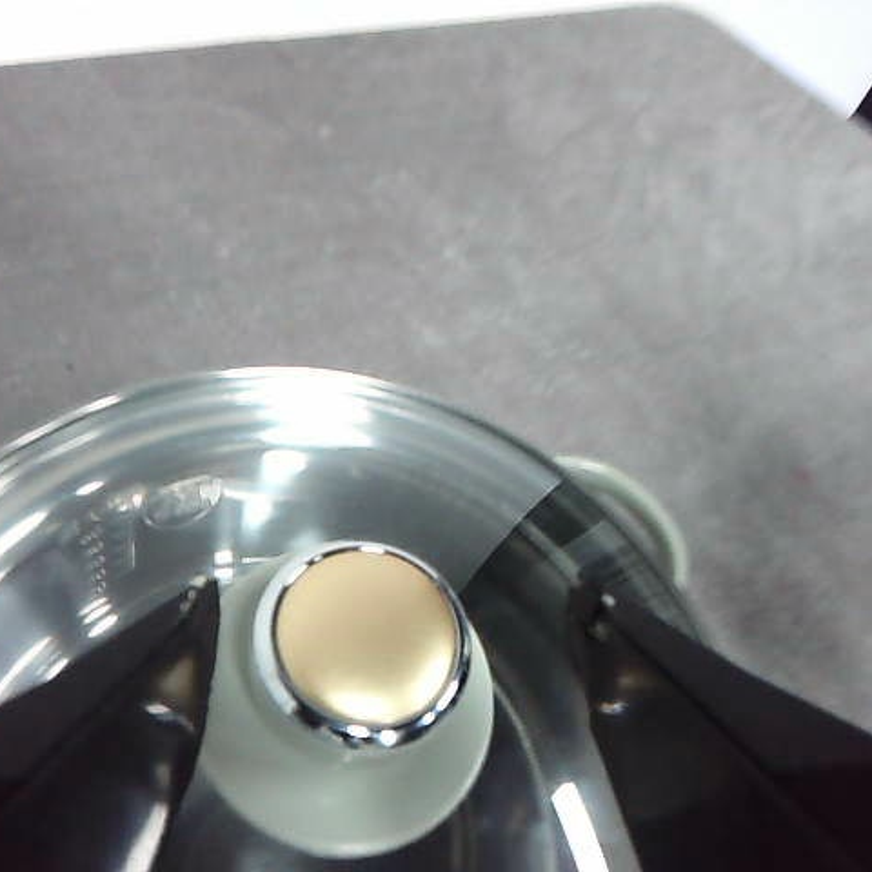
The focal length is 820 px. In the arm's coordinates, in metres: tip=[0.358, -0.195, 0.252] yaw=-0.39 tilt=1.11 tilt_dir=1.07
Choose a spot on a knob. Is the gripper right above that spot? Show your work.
Knob: pixel (367, 640)
Where the gripper would land: (357, 701)
Error right in the image ≈ 0.002 m
Error up in the image ≈ 0.013 m
Image right, in the arm's axes = (cos(yaw), sin(yaw)) = (cos(-0.39), sin(-0.39)) = (0.925, -0.380)
Image up, in the arm's axes = (-sin(yaw), cos(yaw)) = (0.380, 0.925)
Move = error right * image right + error up * image up = 0.002 * (0.925, -0.380) + 0.013 * (0.380, 0.925) = (0.007, 0.011) m
Target = tip + move = (0.358, -0.195) + (0.007, 0.011) = (0.365, -0.184) m
Distance to move = sqrt(0.007^2 + 0.011^2) = 0.013 m
Lined up (within 0.02 m)? 0.013 < 0.02, so yes
